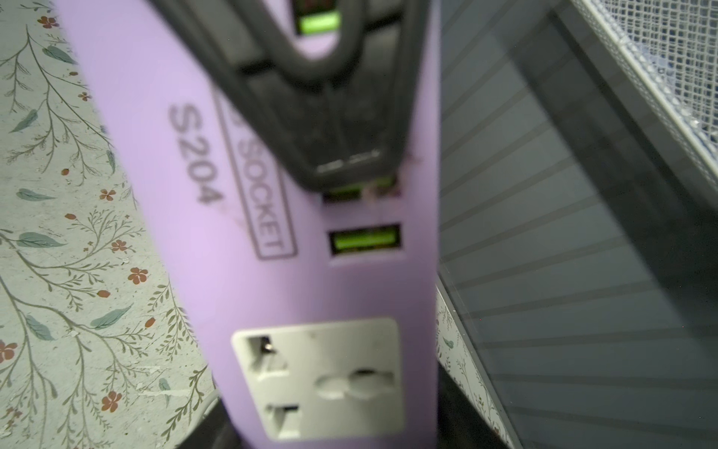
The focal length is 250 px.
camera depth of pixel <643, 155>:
297 millimetres
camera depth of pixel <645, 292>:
315 millimetres
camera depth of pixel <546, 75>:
348 millimetres
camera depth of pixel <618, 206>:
319 millimetres
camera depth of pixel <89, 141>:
288 millimetres
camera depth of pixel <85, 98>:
304 millimetres
